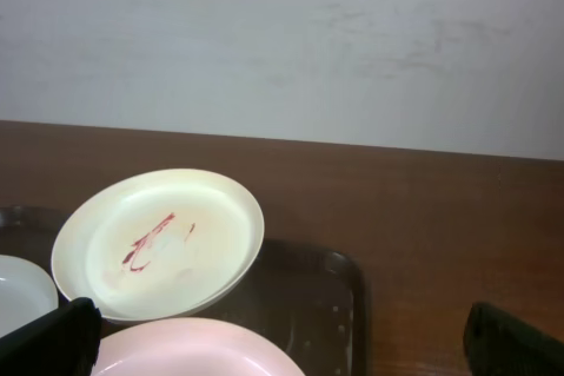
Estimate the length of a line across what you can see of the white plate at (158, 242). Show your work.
Actual size ~ 18.6 cm
Edges: (51, 260), (264, 229)
Size in pixels = sqrt((264 - 51)**2 + (260 - 229)**2) = 215 px
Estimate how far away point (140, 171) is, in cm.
52.8
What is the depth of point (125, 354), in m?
0.26
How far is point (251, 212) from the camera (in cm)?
38.4
